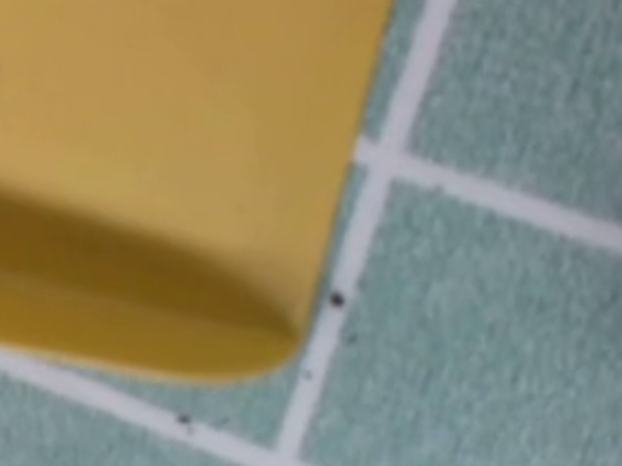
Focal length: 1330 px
Please report the distance between the lens and the point at (440,359). A rough figure will do.
6 in
For this image, determine the depth of the point at (49,361). A rough figure will do.
6 in
What is the distance between the camera and the point at (31,209)? A rough figure will do.
6 in
Please tell me the depth of the point at (267,67) as seen from the camera. A rough figure will do.
6 in
How far is the point at (537,370) from where the picture was taken? A rough figure will do.
6 in
Estimate, in the real 3D scene, the distance from the point at (31,209) to the point at (434,339). A rough figure will do.
2 in
Compute the norm of the vector from the point at (267,67) to the point at (601,341). A rough figure will do.
2 in
Guess how far the point at (601,341) is from the lens. A rough figure will do.
6 in
